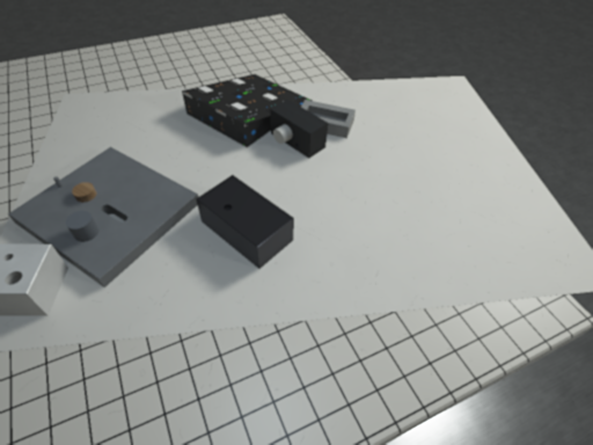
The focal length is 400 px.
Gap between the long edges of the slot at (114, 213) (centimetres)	1.0
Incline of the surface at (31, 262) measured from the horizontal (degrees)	0
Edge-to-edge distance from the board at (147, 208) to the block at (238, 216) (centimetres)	2.0
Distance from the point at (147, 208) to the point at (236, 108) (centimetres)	18.4
